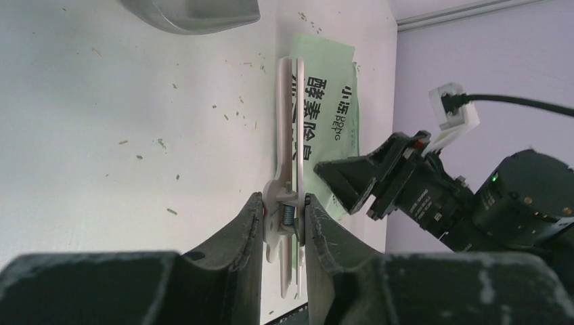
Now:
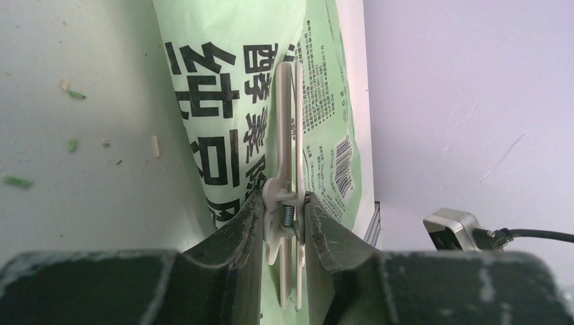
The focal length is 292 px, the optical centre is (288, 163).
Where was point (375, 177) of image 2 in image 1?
[391, 234]
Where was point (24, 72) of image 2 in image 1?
[235, 92]
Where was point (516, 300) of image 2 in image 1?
on the gripper
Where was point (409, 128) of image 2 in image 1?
hidden
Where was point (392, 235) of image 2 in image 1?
hidden
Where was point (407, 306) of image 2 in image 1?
on the gripper
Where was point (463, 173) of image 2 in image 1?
hidden
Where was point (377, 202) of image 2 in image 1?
hidden
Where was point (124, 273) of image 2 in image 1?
on the gripper
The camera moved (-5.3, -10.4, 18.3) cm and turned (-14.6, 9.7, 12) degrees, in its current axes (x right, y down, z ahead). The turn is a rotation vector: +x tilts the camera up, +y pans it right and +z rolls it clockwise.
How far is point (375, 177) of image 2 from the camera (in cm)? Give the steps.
Match in image 1: (391, 234)
Lens distortion: small
Corrected for the turn = (391, 234) rotated by (14.6, -9.7, -12) degrees = (341, 141)
Parallax in y = 141 − 177 = -36 px
Pixels from centre = 141 − 163 = -22 px
Depth = (focal length × move down − pixels from centre × move ahead) ÷ parallax = (292 × (-10.4) − (-22) × 18.3) ÷ (-36) = (-3036.8 − (-402.6)) ÷ (-36) = -2634.2 ÷ (-36) = 73.2 cm
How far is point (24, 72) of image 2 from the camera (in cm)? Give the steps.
Match in image 1: (235, 92)
Lens distortion: small
Corrected for the turn = (235, 92) rotated by (14.6, -9.7, -12) degrees = (149, 21)
Parallax in x = 149 − 24 = 125 px
Pixels from centre = 149 − 288 = -139 px
Depth = (focal length × move right − pixels from centre × move ahead) ÷ parallax = (292 × (-5.3) − (-139) × 18.3) ÷ 125 = (-1547.6 − (-2543.7)) ÷ 125 = 996.1 ÷ 125 = 8.0 cm
